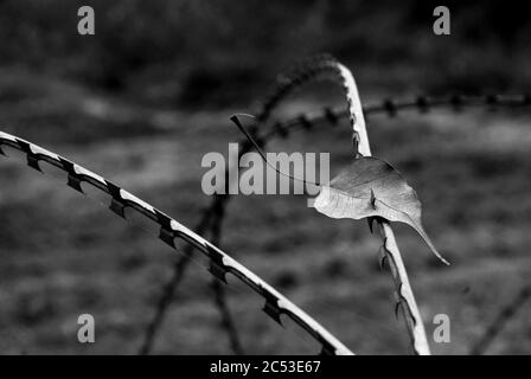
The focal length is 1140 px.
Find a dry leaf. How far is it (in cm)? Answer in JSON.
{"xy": [372, 196], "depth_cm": 92.9}
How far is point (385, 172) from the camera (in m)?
0.936
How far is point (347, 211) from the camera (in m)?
0.925
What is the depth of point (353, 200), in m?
0.937
